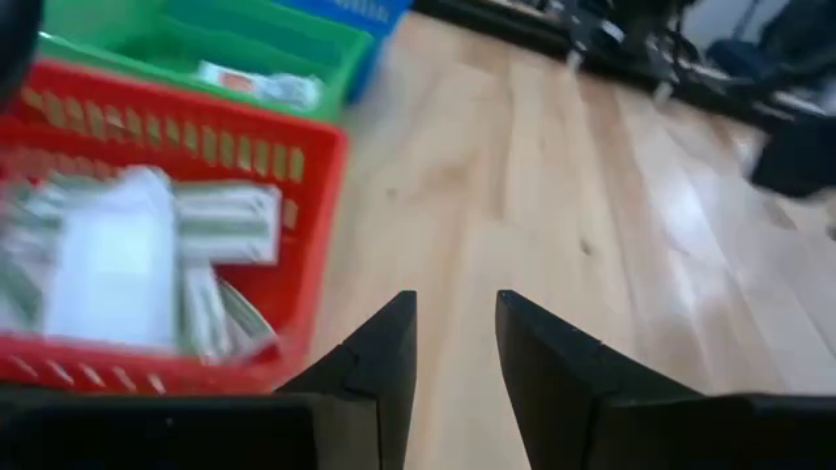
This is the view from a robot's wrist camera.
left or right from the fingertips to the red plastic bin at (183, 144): Left.
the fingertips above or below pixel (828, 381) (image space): Above.
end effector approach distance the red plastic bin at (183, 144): 3in.
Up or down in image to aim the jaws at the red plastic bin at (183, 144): Up.
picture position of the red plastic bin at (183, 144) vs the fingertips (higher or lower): Higher.
